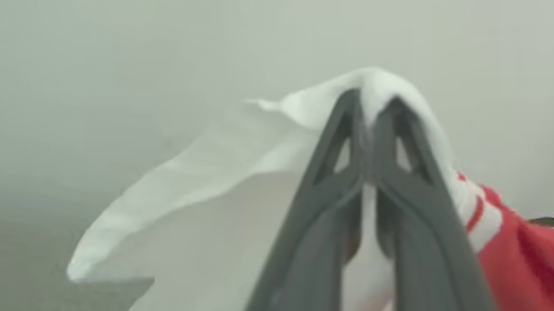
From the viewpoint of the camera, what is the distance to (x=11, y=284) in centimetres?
35.1

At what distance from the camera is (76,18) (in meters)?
0.420

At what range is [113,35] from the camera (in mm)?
433

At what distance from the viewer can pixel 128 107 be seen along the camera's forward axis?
47.0cm
